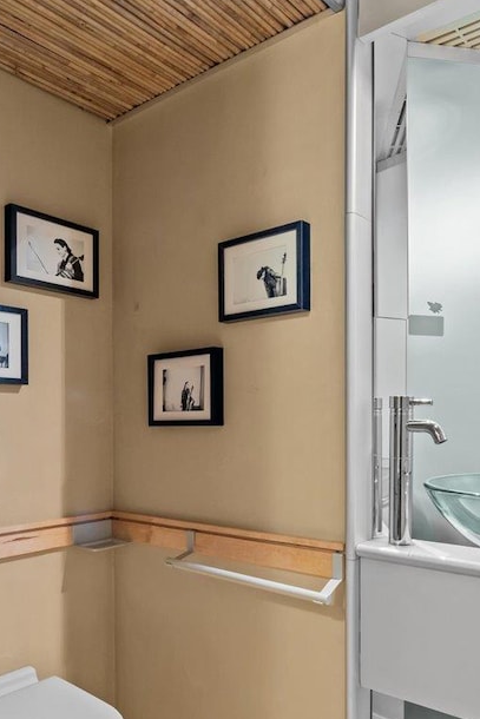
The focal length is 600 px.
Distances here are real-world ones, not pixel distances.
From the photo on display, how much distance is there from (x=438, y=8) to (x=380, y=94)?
240 millimetres

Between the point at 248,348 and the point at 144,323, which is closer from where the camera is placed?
the point at 248,348

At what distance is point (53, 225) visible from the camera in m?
1.93

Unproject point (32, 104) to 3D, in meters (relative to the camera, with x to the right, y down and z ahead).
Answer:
(-0.60, -0.74, 1.94)

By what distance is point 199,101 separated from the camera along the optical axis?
189cm

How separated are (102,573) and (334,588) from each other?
0.92 metres

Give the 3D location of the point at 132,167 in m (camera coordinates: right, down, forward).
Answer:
(-0.34, -0.61, 2.09)

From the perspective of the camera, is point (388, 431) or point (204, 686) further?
point (204, 686)

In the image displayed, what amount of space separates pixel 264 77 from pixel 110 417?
1.13m

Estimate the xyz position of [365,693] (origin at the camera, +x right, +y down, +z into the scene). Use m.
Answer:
(0.30, 0.81, 1.36)

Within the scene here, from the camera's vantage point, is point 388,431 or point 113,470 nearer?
point 388,431

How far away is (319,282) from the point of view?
154 centimetres

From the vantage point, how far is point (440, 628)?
121 centimetres

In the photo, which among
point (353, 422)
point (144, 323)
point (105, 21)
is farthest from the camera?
point (144, 323)

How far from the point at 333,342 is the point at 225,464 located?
494 millimetres

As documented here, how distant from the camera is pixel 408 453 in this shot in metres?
1.37

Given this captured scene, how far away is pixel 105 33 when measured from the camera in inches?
67.7

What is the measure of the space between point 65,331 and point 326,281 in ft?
2.88

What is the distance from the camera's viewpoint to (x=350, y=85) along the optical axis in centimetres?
149

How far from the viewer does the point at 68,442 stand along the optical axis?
1.93m

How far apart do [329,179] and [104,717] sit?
143 centimetres

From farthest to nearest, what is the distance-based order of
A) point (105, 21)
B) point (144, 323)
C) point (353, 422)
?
1. point (144, 323)
2. point (105, 21)
3. point (353, 422)

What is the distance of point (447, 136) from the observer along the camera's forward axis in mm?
1623
